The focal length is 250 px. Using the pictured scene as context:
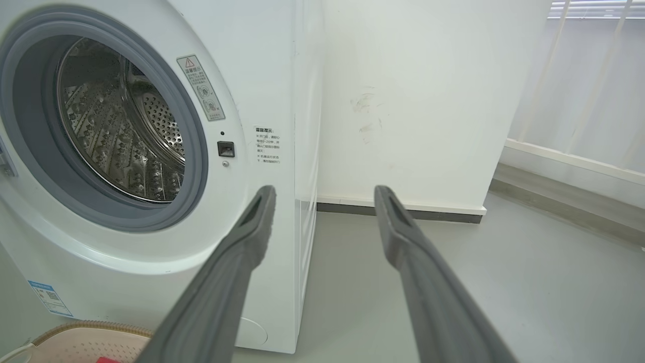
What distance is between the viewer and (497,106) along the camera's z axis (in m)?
0.840

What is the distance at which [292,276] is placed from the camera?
1.407ft

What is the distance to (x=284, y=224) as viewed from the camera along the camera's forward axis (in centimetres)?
37.9

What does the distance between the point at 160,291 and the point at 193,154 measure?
308mm

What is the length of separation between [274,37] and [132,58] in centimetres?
19.1

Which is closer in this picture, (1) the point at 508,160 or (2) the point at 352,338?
(2) the point at 352,338

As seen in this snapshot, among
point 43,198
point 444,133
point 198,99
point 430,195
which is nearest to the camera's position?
point 198,99

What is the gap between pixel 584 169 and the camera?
47.93 inches

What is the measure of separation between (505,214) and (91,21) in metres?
1.441

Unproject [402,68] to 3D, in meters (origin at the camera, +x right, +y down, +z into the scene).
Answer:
(0.266, -0.366, 0.821)

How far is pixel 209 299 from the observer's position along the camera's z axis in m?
0.066

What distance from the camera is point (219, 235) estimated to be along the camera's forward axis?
0.422m

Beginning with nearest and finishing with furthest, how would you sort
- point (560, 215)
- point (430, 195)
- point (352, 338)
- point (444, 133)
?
1. point (352, 338)
2. point (444, 133)
3. point (430, 195)
4. point (560, 215)

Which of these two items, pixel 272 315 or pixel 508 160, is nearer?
pixel 272 315

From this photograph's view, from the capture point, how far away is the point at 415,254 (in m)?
0.079

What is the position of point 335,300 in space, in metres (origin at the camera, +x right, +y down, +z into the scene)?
(0.040, 0.343, 0.703)

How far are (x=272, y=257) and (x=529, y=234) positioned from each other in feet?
3.595

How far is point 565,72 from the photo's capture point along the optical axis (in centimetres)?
114.6

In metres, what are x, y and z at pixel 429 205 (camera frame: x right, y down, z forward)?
(0.445, 0.109, 1.028)

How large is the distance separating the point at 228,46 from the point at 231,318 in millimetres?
292

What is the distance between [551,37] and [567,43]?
0.245ft

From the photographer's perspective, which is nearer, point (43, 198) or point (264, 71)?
point (264, 71)

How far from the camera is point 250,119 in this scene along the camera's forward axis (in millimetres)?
311
